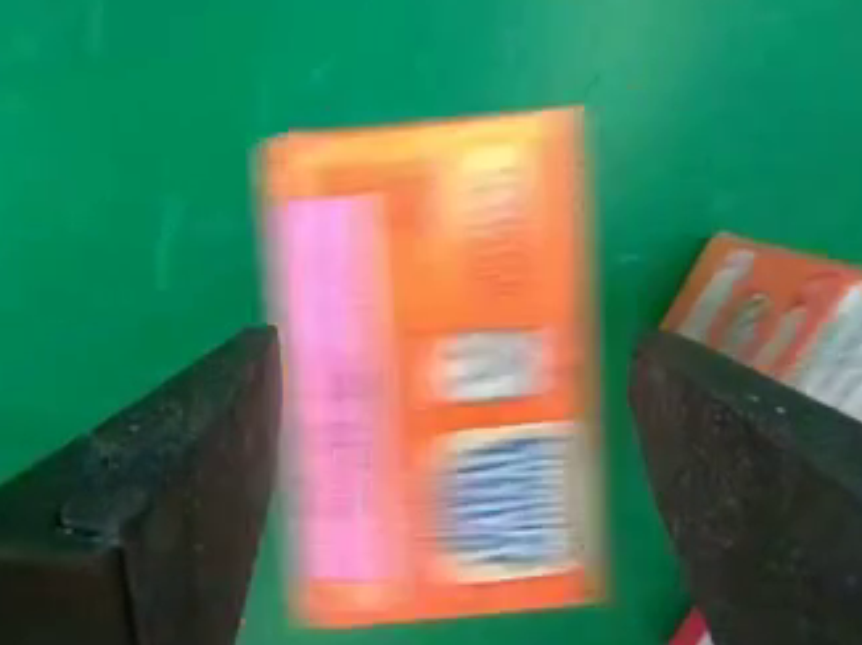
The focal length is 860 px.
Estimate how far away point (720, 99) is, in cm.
24.0
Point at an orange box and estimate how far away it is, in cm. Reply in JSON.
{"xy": [421, 218], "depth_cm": 11.6}
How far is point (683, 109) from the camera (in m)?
0.240
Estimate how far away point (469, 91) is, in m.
0.239
